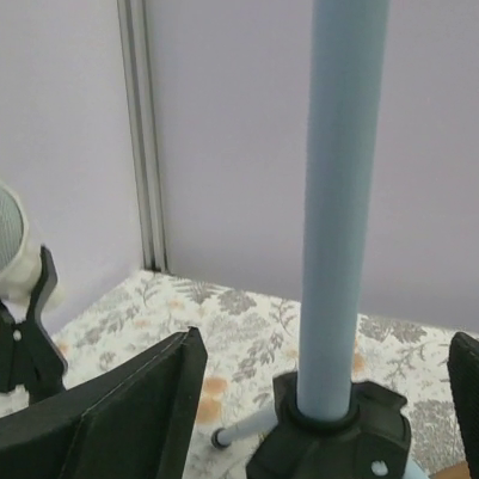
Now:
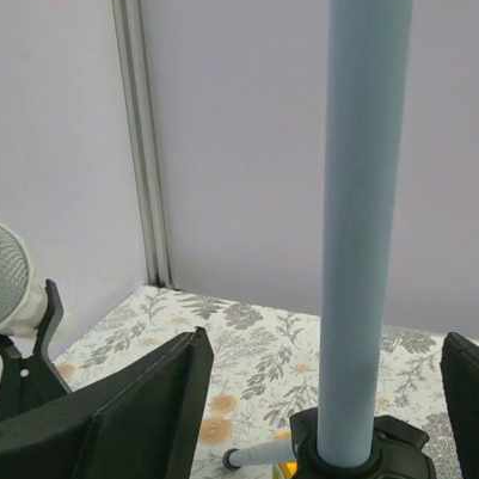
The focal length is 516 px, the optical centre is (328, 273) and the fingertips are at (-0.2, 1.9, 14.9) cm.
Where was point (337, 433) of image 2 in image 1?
[315, 389]
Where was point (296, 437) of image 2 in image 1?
[278, 394]
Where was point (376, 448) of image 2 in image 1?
[354, 405]
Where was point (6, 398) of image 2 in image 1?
out of view
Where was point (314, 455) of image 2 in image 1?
[294, 409]
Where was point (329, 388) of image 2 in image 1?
[307, 352]
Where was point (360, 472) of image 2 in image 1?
[337, 426]
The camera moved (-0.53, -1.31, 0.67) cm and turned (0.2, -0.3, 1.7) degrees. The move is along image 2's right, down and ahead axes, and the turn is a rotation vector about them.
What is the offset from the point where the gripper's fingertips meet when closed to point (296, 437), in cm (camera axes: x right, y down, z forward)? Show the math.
In image 1: (278, 394)
Lens distortion: small
Without the rotation = (278, 394) rotated by (-0.2, 0.3, -1.7) degrees = (284, 397)
Shift in y = 397 - 437 = -40 px
Pixels from centre = 397 - 273 = 124 px
Depth = (focal length × move down - pixels from centre × move ahead) / shift = (516 × (-1.31) - 124 × 0.67) / (-40) = (-675.96 - 83.08) / (-40) = -759.04 / (-40) = 19.0 cm
Right of the camera = (x - centre x) × depth / focal length = (296 - 328) × 19.0 / 516 = -1.2 cm
Down from the camera = (y - centre y) × depth / focal length = (437 - 273) × 19.0 / 516 = 6.0 cm
From the fingertips = (right, down, depth) - fingertips = (-1.2, 6.0, 19.0) - (-0.2, 1.9, 14.9) = (-1.0, 4.1, 4.1) cm
Is that point where the fingertips would close? no
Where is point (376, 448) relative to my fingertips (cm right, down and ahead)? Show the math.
In image 1: (354, 405)
Lens distortion: small
Without the rotation = (354, 405) rotated by (-0.2, 0.3, -1.7) degrees = (361, 406)
Shift in y = 406 - 448 = -42 px
Pixels from centre = 406 - 273 = 133 px
Depth = (focal length × move down - pixels from centre × move ahead) / shift = (516 × (-1.31) - 133 × 0.67) / (-42) = (-675.96 - 89.11) / (-42) = -765.07 / (-42) = 18.2 cm
Right of the camera = (x - centre x) × depth / focal length = (376 - 328) × 18.2 / 516 = 1.7 cm
Down from the camera = (y - centre y) × depth / focal length = (448 - 273) × 18.2 / 516 = 6.2 cm
From the fingertips = (right, down, depth) - fingertips = (1.7, 6.2, 18.2) - (-0.2, 1.9, 14.9) = (1.9, 4.3, 3.3) cm
Is that point where the fingertips would close? no
